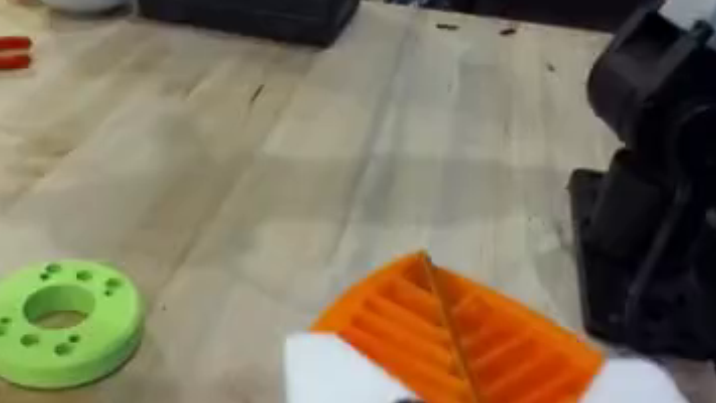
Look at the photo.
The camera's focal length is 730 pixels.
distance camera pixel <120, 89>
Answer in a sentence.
The camera is 26.3in from pixel <120, 89>.
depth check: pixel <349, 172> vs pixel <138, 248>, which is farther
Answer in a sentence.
Pixel <349, 172> is further.
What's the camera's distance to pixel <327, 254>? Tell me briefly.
Close to 19.1in.
